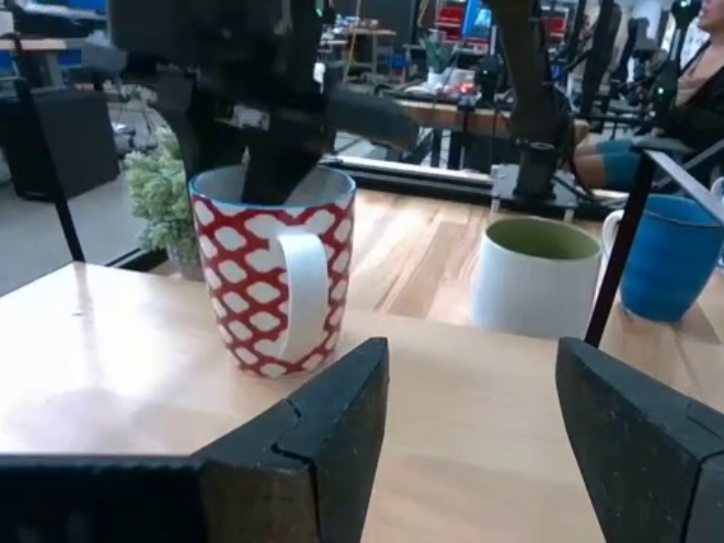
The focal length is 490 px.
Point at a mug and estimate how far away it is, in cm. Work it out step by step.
Location: (275, 248)
Edge pixels: (204, 272), (347, 272)
Span in pixels = 347 − 204 = 143 px
Real span ≈ 7.1 cm
Depth = focal length × real span / span in pixels = 490 × 7.1 / 143 = 24.3 cm
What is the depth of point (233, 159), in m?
0.28
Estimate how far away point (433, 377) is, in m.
0.29
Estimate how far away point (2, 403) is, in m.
0.24
